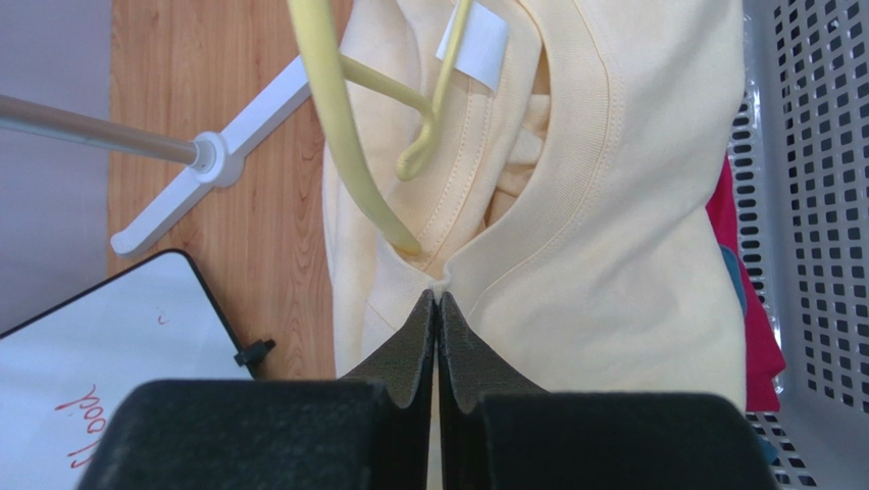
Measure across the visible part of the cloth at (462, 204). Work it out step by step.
Actual span ≈ 18.1 cm
Opposite edges: (323, 204), (705, 204)
Apparent span = 705 − 323 = 382 px
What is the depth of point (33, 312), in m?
0.512
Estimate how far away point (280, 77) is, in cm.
44.1
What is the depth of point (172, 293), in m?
0.466
